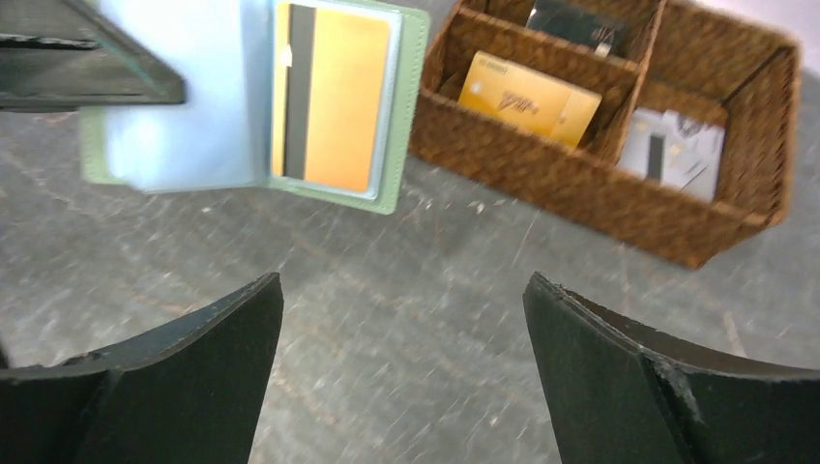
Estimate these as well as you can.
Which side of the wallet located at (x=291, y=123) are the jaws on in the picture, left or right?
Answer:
Right.
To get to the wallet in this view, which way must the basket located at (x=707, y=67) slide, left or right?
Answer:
Left.
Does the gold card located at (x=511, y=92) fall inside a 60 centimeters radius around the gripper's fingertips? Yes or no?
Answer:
Yes.
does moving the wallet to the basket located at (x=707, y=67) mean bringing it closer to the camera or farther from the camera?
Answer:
Farther.
